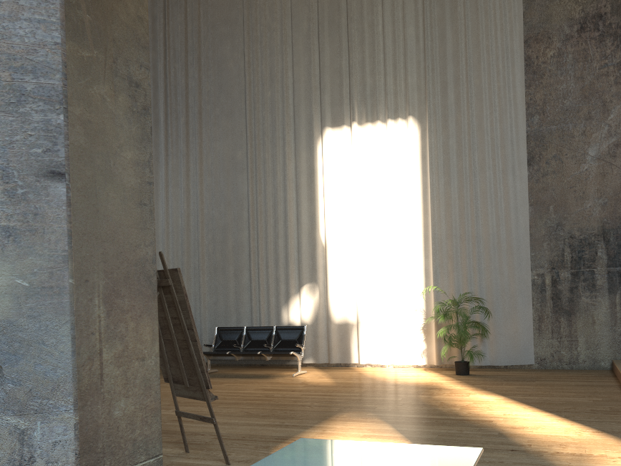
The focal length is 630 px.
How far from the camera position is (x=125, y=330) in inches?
160

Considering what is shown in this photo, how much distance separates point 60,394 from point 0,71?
1.31 m

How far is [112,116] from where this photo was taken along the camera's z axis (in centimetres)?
415

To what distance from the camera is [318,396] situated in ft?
26.4

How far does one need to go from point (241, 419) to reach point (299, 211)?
19.0 feet

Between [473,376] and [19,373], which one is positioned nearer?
[19,373]

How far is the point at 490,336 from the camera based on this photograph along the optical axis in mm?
10464

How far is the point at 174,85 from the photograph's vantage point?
1326 centimetres

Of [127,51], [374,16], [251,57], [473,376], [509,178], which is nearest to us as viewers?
[127,51]

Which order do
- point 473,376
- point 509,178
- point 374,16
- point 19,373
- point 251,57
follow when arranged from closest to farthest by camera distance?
point 19,373
point 473,376
point 509,178
point 374,16
point 251,57

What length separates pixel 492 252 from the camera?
10.5 metres

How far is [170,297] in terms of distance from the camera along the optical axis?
4.81 m

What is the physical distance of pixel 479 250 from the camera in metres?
10.6

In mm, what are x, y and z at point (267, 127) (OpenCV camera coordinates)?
(-824, -2002, 12367)

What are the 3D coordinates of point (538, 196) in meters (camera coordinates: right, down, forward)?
(3.79, -0.60, 10.52)

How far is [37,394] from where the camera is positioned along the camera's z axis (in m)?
2.51

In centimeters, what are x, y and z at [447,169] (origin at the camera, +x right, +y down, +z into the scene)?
(236, -108, 1098)

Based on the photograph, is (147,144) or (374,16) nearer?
(147,144)

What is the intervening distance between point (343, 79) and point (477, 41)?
241cm

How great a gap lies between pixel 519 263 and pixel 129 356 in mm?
7858

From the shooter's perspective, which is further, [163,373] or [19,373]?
[163,373]

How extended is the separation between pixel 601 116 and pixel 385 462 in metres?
9.25

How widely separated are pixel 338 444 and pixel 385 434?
2.82m
